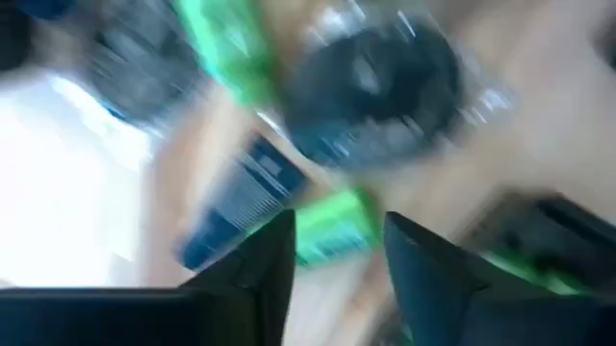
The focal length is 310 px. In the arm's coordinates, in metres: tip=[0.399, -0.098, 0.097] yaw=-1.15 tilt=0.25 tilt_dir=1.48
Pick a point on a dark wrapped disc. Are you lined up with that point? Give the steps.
Dark wrapped disc: at (375, 91)
Going straight down, the gripper lands at: (357, 176)
Offset right in the image: about 0.009 m
Offset up in the image: about 0.050 m
Image right, in the arm's axes = (cos(yaw), sin(yaw)) = (cos(-1.15), sin(-1.15)) = (0.408, -0.913)
Image up, in the arm's axes = (-sin(yaw), cos(yaw)) = (0.913, 0.408)
Move = offset right * image right + offset up * image up = 0.009 * (0.408, -0.913) + 0.050 * (0.913, 0.408) = (0.049, 0.012) m
Goal = tip + move = (0.399, -0.098) + (0.049, 0.012) = (0.448, -0.086) m
Distance to move = sqrt(0.049^2 + 0.012^2) = 0.050 m
Lined up (within 0.02 m)? 0.050 >= 0.02, so no
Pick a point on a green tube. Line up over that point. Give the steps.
Green tube: at (332, 226)
Going straight down, the gripper lands at: (357, 176)
Offset right in the image: about -0.012 m
Offset up in the image: about -0.026 m
Image right, in the arm's axes = (cos(yaw), sin(yaw)) = (cos(-1.15), sin(-1.15)) = (0.408, -0.913)
Image up, in the arm's axes = (-sin(yaw), cos(yaw)) = (0.913, 0.408)
Move = offset right * image right + offset up * image up = -0.012 * (0.408, -0.913) + (-0.026) * (0.913, 0.408) = (-0.029, 0.000) m
Goal = tip + move = (0.399, -0.098) + (-0.029, 0.000) = (0.370, -0.098) m
Distance to move = sqrt((-0.029)^2 + 0.000^2) = 0.029 m
Lined up to begin with (within 0.02 m)? 0.029 >= 0.02, so no
